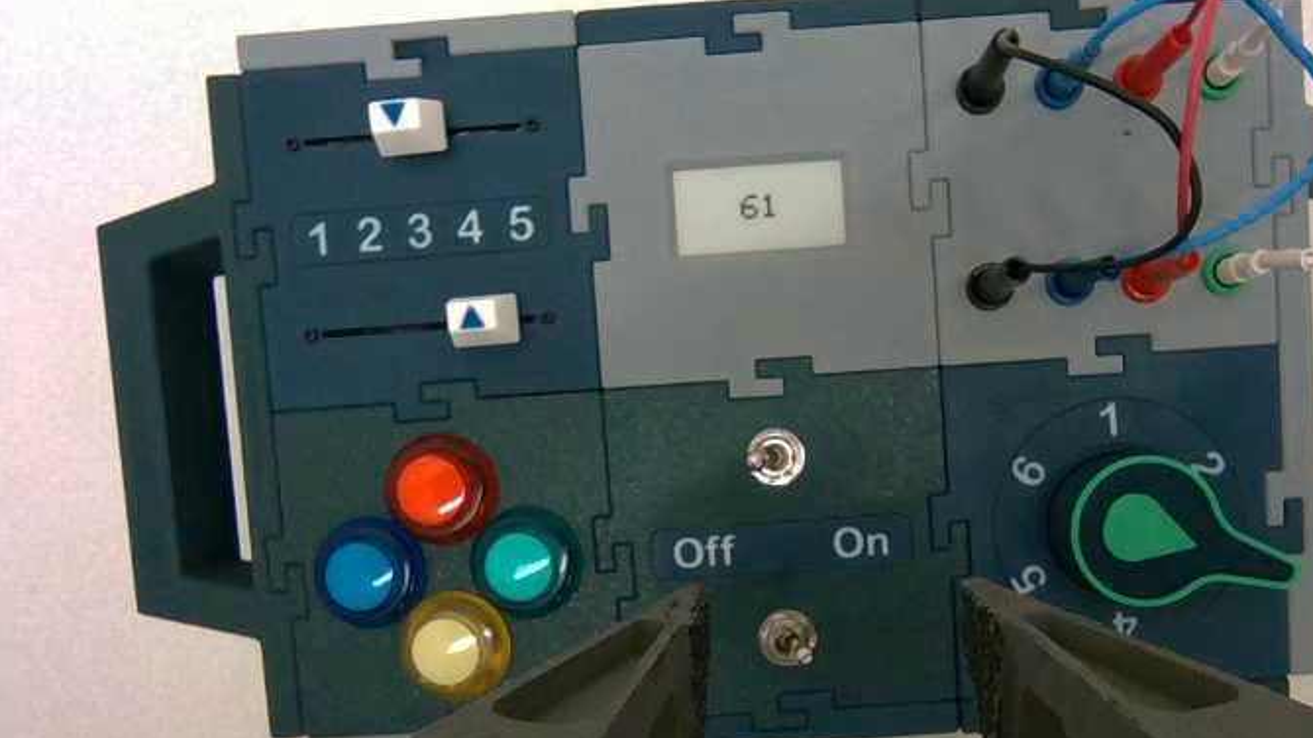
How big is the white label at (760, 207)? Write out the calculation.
Physical span ≈ 4.9 cm
Opposite edges: (675, 214), (843, 202)
Apparent span = √((843 - 675)² + (214 - 202)²) = 168 px
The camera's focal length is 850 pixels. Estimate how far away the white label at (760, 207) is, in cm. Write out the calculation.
Depth = focal length × physical span / apparent span = 850 × 4.9 / 168 = 24.8 cm
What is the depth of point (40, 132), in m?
0.336
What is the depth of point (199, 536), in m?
0.259
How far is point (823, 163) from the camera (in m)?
0.246
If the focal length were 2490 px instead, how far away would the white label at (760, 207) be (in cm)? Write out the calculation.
Depth = focal length × physical span / apparent span = 2490 × 4.9 / 168 = 72.6 cm
